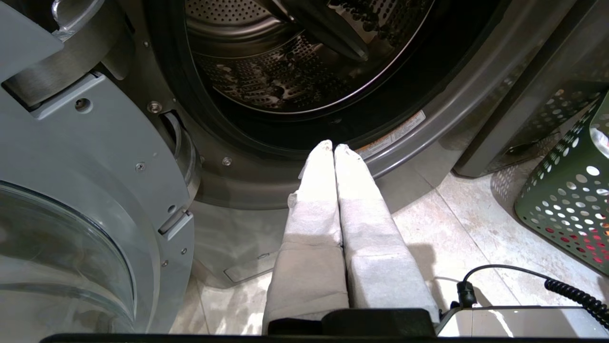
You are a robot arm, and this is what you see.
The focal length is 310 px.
Tell me whether the surface at (55, 37) is closer to the camera than the surface at (452, 215). (yes/no)
yes
What distance separates the surface at (262, 246) from the surface at (213, 231)? Answer in centimeters. Number only.
13.2
Could you estimate how far the surface at (84, 153) is from the camera? Answer in centimeters. Number only.
18.5
i need the depth for the surface at (262, 246)
Answer in centimeters. Number only.
56.7
I'd like the distance from the camera to the surface at (483, 209). Answer in centimeters. Number only.
80.7
Need depth of the surface at (213, 231) from the camera. Answer in centimeters. Number only.
45.7
Distance of the surface at (55, 37) relative to the surface at (84, 153)? Answer in centimeters. Number only.
6.4
I'd like the distance from the camera to the surface at (31, 142). Answer in centimeters. Number only.
16.0
